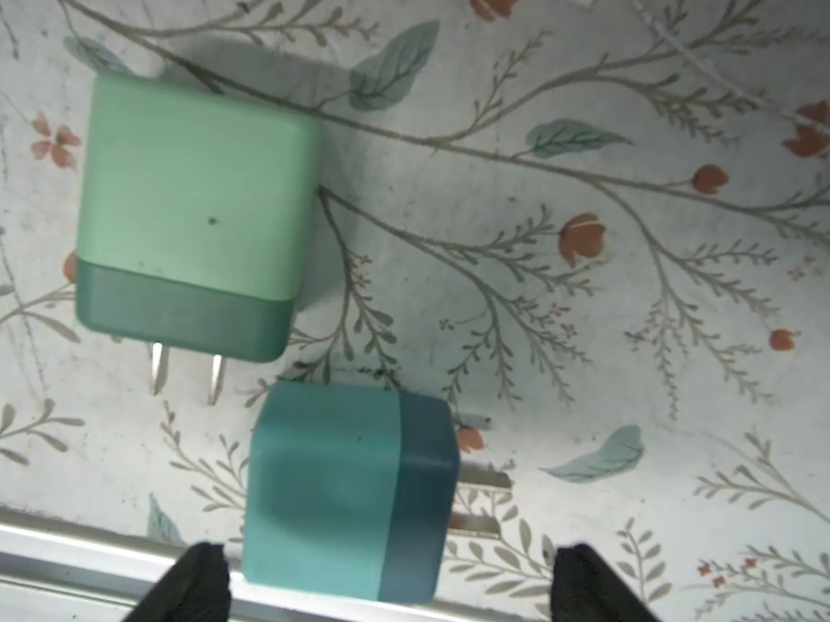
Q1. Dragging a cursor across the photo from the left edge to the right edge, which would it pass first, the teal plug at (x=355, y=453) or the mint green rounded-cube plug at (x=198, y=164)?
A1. the mint green rounded-cube plug

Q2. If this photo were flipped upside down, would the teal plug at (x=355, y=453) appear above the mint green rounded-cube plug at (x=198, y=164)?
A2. yes

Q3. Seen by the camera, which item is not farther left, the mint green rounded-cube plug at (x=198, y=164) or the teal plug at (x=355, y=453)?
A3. the teal plug

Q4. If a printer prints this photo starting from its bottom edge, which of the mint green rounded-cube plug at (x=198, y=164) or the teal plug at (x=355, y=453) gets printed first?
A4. the teal plug

